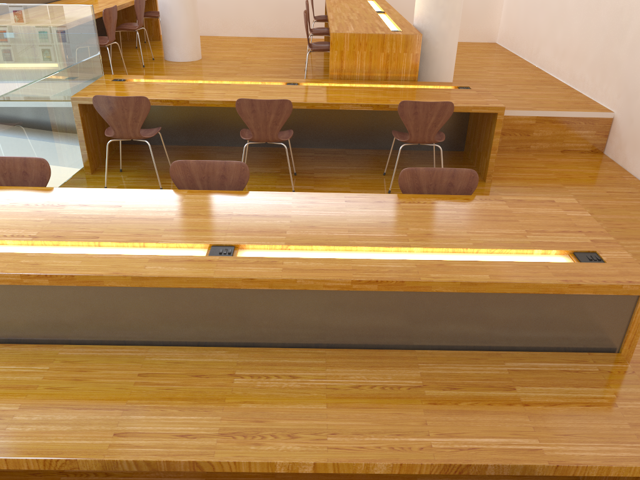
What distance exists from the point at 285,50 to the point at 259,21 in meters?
1.11

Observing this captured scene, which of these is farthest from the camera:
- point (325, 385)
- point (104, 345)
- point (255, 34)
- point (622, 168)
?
point (255, 34)

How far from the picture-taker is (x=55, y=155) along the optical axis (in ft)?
13.1

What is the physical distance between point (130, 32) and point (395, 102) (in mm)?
4952

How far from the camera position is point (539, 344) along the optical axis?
213 centimetres

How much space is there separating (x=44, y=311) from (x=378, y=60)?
11.5 ft

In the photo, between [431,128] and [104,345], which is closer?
[104,345]

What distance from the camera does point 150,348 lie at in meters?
2.09

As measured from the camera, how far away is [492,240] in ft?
7.36

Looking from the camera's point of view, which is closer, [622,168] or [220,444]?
[220,444]

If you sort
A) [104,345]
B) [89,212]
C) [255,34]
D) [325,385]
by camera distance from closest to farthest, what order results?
[325,385] < [104,345] < [89,212] < [255,34]

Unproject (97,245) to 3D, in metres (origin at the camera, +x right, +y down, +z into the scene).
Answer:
(-0.87, 0.02, 2.17)

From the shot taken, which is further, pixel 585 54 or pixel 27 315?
pixel 585 54

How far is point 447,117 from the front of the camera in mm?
3874

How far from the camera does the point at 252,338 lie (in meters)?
2.10

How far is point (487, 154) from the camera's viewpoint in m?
4.34

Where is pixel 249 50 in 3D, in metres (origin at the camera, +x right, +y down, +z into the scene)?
(-0.90, -2.41, 7.07)

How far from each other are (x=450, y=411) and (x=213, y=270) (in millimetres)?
950

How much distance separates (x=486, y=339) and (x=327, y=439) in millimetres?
761

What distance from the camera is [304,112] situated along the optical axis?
4825 mm

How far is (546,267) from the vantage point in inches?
81.5

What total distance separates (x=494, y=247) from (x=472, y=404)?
639mm

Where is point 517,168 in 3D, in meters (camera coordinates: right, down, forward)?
(1.66, -0.60, 4.66)
